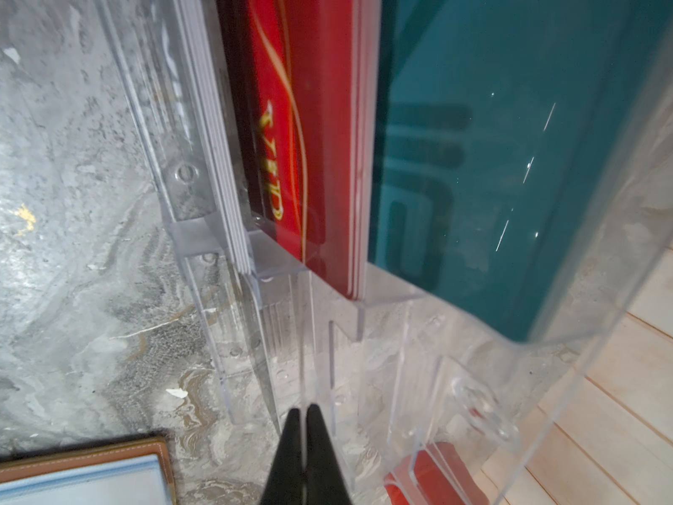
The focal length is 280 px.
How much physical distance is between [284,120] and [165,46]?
6.3 cm

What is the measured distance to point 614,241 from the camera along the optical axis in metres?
0.249

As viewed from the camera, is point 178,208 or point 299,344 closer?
point 178,208

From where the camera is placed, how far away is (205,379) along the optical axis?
0.535 ft

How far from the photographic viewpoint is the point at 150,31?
0.088 meters

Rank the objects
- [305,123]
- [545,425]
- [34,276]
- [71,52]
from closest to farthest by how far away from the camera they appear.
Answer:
[305,123] < [71,52] < [34,276] < [545,425]

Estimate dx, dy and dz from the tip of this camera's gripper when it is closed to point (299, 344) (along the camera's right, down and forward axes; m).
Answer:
(-0.011, 0.001, 0.082)

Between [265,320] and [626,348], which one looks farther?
[626,348]

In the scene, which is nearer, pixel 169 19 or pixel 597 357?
pixel 169 19

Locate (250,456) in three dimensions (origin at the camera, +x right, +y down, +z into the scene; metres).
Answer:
(-0.069, 0.153, 0.215)

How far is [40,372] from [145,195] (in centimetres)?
10.6

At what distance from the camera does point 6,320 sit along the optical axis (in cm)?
10.8

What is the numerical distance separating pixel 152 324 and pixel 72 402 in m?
0.067

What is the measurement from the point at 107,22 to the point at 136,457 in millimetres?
213

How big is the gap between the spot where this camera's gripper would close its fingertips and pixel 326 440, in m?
0.020

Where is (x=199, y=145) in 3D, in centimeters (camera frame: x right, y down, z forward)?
(-5.4, -3.9, 10.7)

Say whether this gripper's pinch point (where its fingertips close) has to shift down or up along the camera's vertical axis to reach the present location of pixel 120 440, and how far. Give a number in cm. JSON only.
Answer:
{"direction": "down", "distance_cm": 5.9}

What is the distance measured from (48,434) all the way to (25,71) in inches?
6.97

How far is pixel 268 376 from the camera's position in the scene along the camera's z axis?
18.0 cm

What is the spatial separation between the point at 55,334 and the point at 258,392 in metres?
0.116

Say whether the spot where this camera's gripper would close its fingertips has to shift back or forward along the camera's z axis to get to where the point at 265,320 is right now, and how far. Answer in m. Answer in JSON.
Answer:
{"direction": "forward", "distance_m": 0.064}

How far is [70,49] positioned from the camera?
0.082m

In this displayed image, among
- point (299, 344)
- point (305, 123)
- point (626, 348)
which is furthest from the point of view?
point (626, 348)

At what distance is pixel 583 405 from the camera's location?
34.6cm

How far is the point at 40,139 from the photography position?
0.288 ft

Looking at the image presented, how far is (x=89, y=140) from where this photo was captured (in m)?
0.093

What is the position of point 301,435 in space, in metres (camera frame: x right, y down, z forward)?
(-0.010, 0.047, 0.076)
